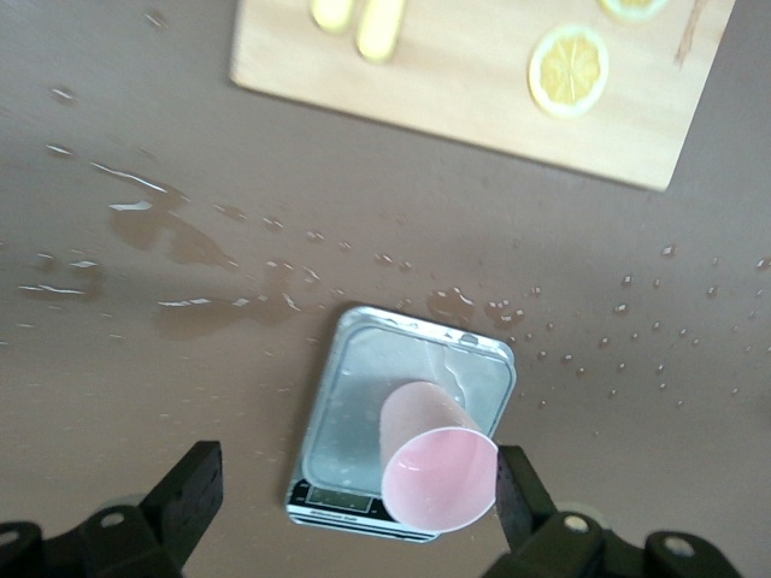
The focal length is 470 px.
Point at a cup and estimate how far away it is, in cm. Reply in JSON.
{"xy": [455, 499], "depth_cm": 29.9}
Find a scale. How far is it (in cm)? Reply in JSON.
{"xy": [383, 349], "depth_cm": 34.5}
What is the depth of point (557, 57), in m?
0.32
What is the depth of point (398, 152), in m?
0.34
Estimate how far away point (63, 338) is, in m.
0.35
